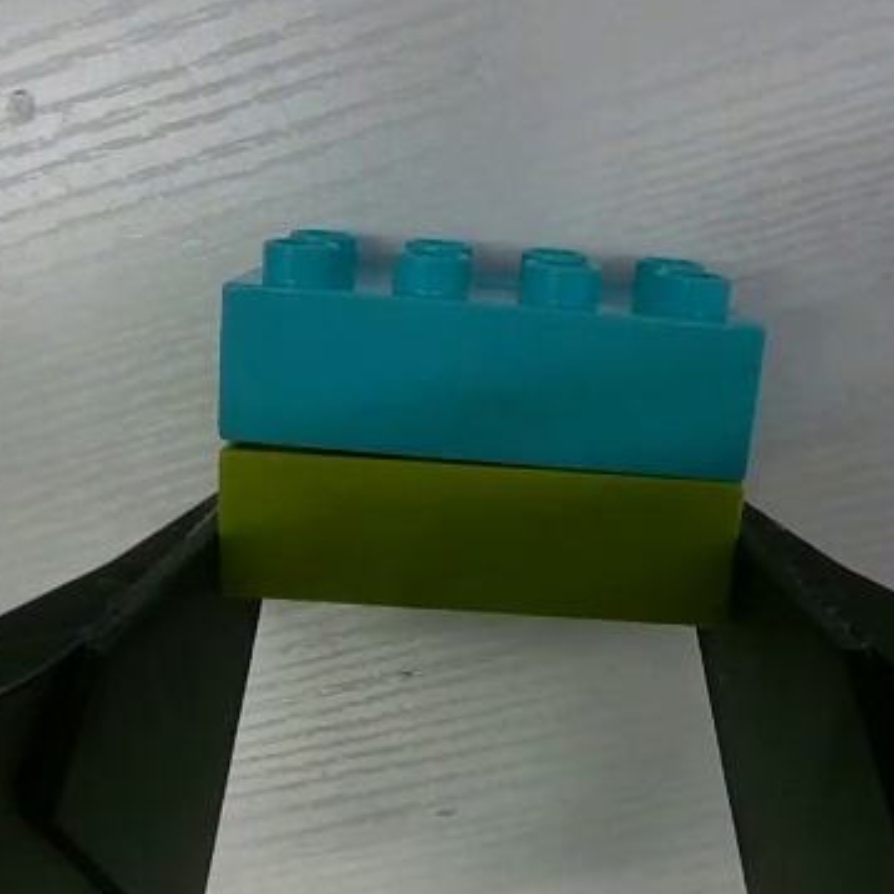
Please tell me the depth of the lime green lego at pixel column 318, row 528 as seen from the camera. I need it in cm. About 12.0 cm.
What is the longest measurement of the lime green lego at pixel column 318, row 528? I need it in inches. It's about 2.5 in long.
